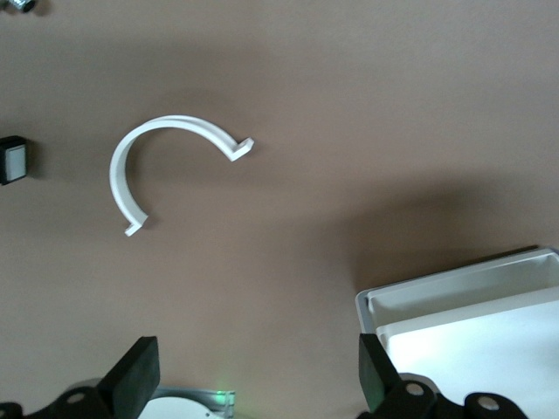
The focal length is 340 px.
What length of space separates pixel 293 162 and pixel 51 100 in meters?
0.272

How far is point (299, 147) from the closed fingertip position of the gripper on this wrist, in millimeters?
264

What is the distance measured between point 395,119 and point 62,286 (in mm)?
508

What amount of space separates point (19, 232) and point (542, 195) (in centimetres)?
67.5

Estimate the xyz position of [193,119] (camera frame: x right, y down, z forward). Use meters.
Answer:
(-0.097, -0.103, 0.370)

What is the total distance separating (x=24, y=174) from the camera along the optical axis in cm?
39.6

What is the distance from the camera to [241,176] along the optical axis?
40.6 cm

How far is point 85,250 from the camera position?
0.460 meters

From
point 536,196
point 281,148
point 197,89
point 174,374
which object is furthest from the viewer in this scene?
point 174,374

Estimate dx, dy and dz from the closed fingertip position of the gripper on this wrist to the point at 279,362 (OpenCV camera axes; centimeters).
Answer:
(0.6, 19.2, 40.8)

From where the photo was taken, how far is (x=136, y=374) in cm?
12.8

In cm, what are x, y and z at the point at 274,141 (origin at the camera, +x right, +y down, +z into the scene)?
(-0.9, -8.1, 38.5)

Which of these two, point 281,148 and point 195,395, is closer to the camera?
point 281,148

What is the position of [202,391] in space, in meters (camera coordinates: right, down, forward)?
(-0.146, 0.325, 0.613)

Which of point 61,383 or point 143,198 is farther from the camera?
point 61,383

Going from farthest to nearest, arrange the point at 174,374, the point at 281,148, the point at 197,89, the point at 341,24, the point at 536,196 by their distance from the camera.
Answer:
1. the point at 174,374
2. the point at 536,196
3. the point at 281,148
4. the point at 197,89
5. the point at 341,24

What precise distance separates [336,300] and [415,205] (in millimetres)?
182

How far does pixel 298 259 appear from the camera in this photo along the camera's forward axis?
18.34 inches

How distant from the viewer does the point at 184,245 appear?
1.492 feet

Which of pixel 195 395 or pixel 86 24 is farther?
pixel 195 395

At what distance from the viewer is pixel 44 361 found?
0.572 meters

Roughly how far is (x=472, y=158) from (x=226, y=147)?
28.4 cm

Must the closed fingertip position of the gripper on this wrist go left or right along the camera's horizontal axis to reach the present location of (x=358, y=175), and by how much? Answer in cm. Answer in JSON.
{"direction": "right", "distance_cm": 10.1}

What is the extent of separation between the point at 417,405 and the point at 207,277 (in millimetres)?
413

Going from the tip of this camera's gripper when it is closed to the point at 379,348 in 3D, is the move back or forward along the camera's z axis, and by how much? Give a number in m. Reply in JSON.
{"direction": "back", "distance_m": 0.032}

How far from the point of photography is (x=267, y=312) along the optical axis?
0.516 m

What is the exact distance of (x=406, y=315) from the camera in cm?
46.3
